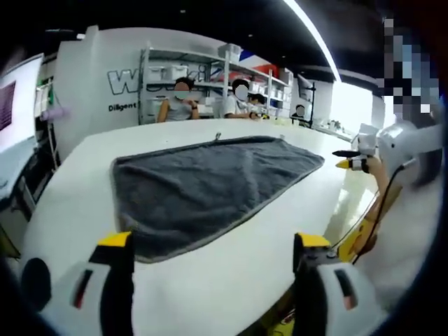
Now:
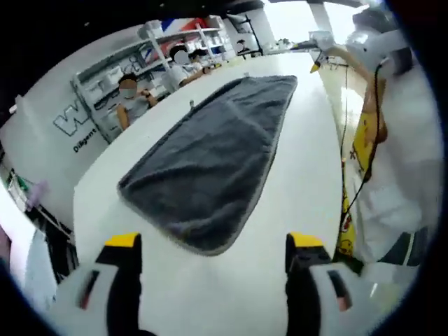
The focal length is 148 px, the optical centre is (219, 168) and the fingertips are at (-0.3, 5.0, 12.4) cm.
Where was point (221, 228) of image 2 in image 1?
[156, 244]
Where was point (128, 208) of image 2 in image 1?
[109, 182]
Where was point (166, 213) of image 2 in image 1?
[129, 205]
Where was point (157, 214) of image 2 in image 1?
[122, 200]
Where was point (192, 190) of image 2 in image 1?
[160, 202]
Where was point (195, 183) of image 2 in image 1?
[166, 199]
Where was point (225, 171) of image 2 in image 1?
[196, 206]
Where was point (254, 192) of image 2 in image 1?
[205, 237]
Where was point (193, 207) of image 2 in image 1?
[151, 215]
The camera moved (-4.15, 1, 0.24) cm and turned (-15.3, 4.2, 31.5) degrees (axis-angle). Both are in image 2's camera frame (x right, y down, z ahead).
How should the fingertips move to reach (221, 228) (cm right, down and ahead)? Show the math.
In image 1: (156, 244)
Lens distortion: significant, but it mostly cancels in the depth
Corrected for the turn = (156, 244) rotated by (15.3, -4.2, -31.5) degrees = (186, 223)
Disparity in x = 186 - 221 = -35 px
Pixels from centre = 186 - 219 = -33 px
Depth = (focal length × move right - pixels from centre × move ahead) / disparity = (148 × (-4.15) - (-33) × 0.24) / (-35) = (-614.2 - (-7.92)) / (-35) = -606.28 / (-35) = 17.3 cm
Right of the camera ≈ 0.2 cm
Down from the camera ≈ 7.4 cm
From the fingertips = (right, down, depth) - fingertips = (0.2, 7.4, 17.3) - (-0.3, 5.0, 12.4) = (0.5, 2.4, 4.9) cm
Between the fingers? no
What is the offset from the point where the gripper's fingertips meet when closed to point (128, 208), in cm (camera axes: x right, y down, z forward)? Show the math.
In image 1: (109, 182)
Lens distortion: too large to triangulate
Estimated depth ≈ 26.3 cm
Right of the camera ≈ -19.4 cm
Down from the camera ≈ 8.7 cm
From the fingertips = (right, down, depth) - fingertips = (-19.4, 8.7, 26.3) - (-0.3, 5.0, 12.4) = (-19.1, 3.7, 13.9) cm
Between the fingers? no
